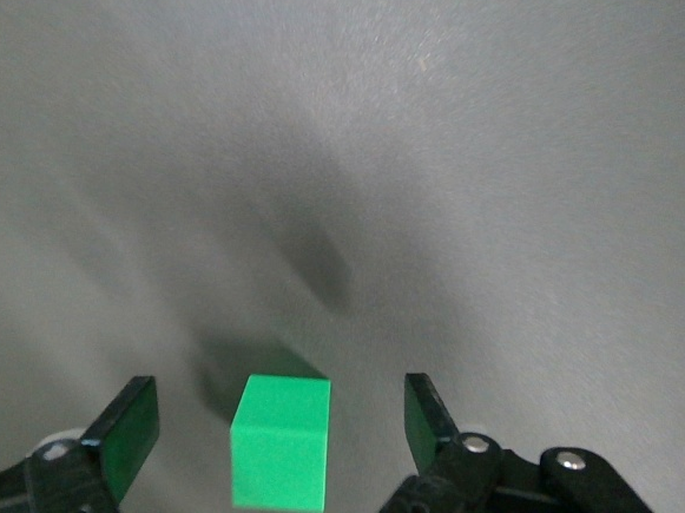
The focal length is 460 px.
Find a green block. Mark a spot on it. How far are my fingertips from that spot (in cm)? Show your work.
Where the fingertips would meet: pixel (282, 407), depth: about 16.4 cm
Green block: pixel (280, 427), depth: about 15.8 cm
Ahead = object depth - fingertip depth = 15.8 - 16.4 = -0.6 cm
Right of the fingertips: about -0.1 cm
Down from the fingertips: about 0.4 cm
Distance = sqrt(ahead^2 + right^2 + down^2) = sqrt((-0.6)^2 + (-0.1)^2 + 0.4^2) = 0.7 cm
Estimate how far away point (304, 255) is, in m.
0.175
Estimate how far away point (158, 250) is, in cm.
17.8
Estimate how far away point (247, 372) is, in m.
0.189
